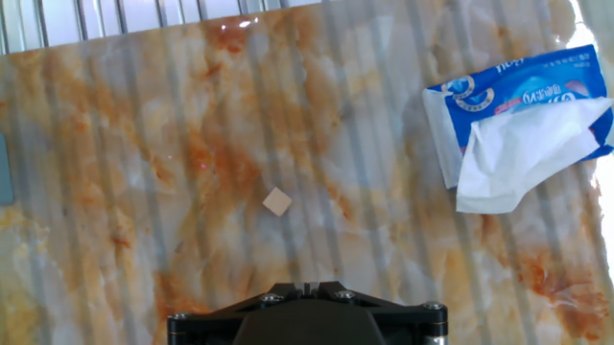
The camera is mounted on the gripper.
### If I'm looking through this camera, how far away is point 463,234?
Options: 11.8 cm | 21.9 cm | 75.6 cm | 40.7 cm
40.7 cm

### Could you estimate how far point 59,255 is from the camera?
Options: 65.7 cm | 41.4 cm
41.4 cm

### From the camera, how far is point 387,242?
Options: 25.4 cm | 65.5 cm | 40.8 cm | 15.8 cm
40.8 cm

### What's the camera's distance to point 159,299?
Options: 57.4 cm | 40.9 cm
40.9 cm

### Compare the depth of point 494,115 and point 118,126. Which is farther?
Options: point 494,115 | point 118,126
point 118,126

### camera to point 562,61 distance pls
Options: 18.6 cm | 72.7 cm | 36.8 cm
36.8 cm

